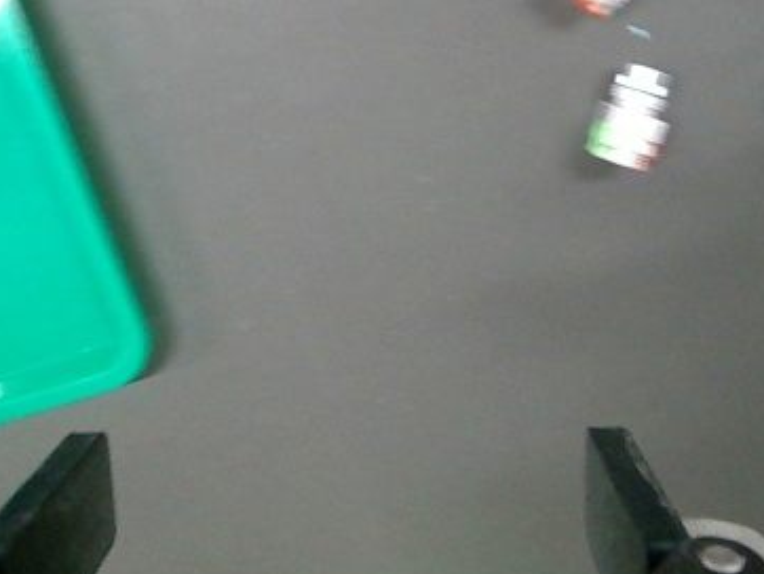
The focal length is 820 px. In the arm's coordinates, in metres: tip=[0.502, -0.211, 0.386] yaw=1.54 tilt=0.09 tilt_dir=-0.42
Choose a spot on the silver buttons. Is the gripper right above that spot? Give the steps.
Silver buttons: at (722, 560)
Spot straight below the gripper: (406, 170)
Offset right in the picture ≈ 0.053 m
Offset up in the picture ≈ 0.023 m, ignoring height (the point only appears below the landing spot because of the viewpoint)
Picture right, in the arm's axes = (cos(yaw), sin(yaw)) = (cos(1.54), sin(1.54)) = (0.031, 1.000)
Picture up, in the arm's axes = (-sin(yaw), cos(yaw)) = (-1.000, 0.031)
Move = offset right · picture right + offset up · picture up = 0.053 · (0.031, 1.000) + 0.023 · (-1.000, 0.031) = (-0.021, 0.054) m
New position = tip + move = (0.502, -0.211) + (-0.021, 0.054) = (0.481, -0.157) m
Distance to move = √((-0.021)² + 0.054²) = 0.058 m
Lined up (within 0.02 m)? 0.058 ≥ 0.02, so no
